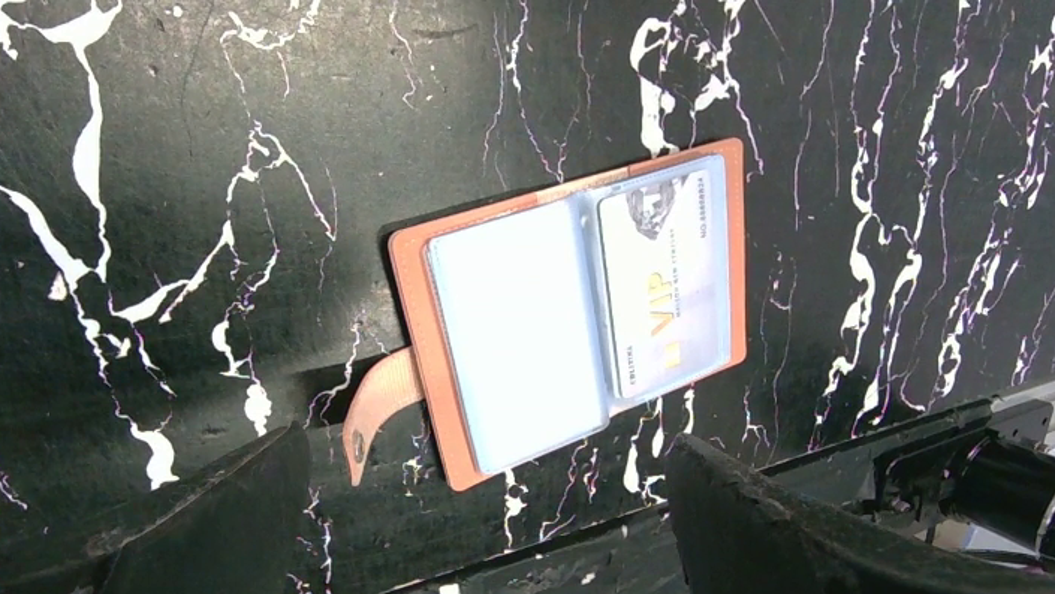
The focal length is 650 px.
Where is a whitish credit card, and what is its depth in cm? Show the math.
Pixel: (665, 291)
Endpoints: (656, 182), (675, 382)
Span in the image = sqrt((675 - 656)**2 + (382 - 182)**2) = 201 px
Real span ~ 8.8 cm
Distance = focal length * real span / span in the image = 650 * 8.8 / 201 = 28.5 cm
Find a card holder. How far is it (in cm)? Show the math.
Pixel: (572, 295)
Endpoints: (513, 197), (581, 436)
Span in the image = sqrt((581 - 513)**2 + (436 - 197)**2) = 248 px
Real span ~ 9.9 cm
Distance = focal length * real span / span in the image = 650 * 9.9 / 248 = 25.9 cm
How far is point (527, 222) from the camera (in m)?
0.23
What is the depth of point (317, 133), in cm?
19.9
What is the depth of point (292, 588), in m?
0.24
